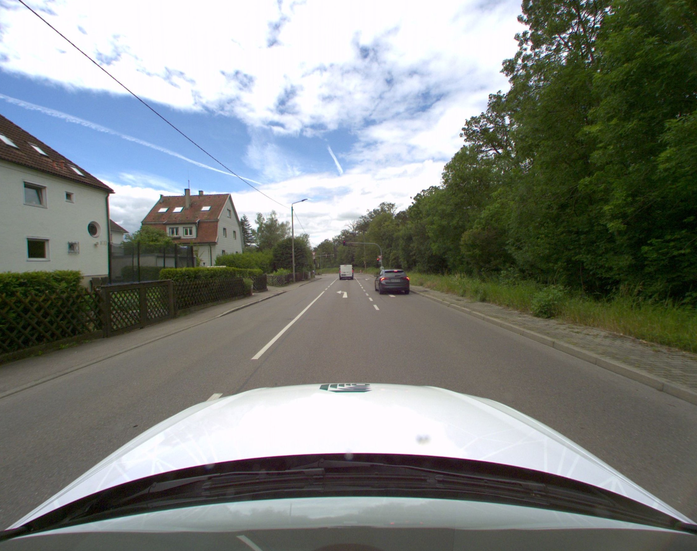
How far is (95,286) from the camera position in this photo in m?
7.37

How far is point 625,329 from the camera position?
6307mm

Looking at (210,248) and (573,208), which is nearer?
(573,208)

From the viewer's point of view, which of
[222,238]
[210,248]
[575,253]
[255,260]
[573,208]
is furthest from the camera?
[222,238]

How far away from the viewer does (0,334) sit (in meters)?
5.29

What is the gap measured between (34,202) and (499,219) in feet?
102

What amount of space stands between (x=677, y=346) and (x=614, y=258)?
269 inches

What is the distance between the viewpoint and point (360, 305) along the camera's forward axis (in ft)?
41.7

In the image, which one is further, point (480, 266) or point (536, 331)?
point (480, 266)

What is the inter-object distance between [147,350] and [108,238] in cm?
1904

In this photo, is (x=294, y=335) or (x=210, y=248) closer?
(x=294, y=335)

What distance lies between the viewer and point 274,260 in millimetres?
39696

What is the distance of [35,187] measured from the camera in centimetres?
1565

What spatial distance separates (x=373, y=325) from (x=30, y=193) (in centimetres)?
2123

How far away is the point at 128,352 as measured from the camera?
6.22 meters

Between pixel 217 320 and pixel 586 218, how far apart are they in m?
13.5

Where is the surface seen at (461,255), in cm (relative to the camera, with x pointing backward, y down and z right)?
(-2800, -177, 1024)

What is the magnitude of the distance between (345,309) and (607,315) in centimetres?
739

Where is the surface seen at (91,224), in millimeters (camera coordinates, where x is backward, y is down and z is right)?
(-19173, -3206, -16513)

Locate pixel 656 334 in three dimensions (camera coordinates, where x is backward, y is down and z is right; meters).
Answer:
(-5.61, 1.02, 5.43)

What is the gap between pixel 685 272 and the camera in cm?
864

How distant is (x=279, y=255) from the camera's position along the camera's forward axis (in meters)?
37.9

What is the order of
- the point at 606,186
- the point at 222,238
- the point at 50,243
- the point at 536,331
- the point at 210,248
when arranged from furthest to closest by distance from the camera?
1. the point at 222,238
2. the point at 210,248
3. the point at 50,243
4. the point at 606,186
5. the point at 536,331
